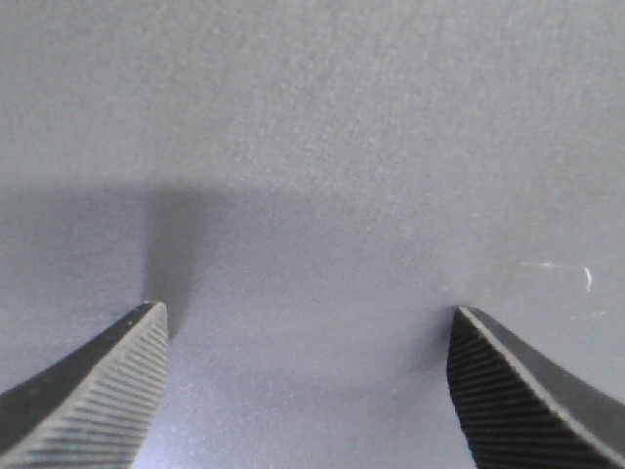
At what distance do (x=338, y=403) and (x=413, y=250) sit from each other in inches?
2.23

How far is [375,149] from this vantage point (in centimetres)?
12.2

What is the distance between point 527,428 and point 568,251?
0.204ft

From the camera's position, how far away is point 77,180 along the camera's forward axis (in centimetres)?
13.3

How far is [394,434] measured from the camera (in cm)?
15.3

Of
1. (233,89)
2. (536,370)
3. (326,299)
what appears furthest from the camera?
(326,299)

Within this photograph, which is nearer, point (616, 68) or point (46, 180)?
point (616, 68)

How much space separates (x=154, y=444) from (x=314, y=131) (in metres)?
0.10

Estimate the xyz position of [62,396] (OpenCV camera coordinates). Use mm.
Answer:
(-39, 28, 75)

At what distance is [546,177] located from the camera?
0.13 m

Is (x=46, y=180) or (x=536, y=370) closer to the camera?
(x=536, y=370)

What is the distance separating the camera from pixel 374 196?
0.13 m

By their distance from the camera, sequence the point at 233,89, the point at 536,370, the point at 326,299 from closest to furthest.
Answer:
the point at 536,370
the point at 233,89
the point at 326,299

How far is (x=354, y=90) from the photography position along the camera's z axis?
0.11 m

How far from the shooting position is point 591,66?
0.340 feet

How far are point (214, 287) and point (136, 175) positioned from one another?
38 mm

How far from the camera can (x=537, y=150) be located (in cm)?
12.5

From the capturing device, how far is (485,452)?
0.335 feet

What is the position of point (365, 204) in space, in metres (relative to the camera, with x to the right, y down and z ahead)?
(0.015, -0.004, 0.133)

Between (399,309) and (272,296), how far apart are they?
0.04 m

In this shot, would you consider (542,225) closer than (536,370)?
No

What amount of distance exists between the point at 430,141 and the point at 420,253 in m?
0.04

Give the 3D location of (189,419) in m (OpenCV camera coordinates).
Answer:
(-0.039, 0.065, 0.156)
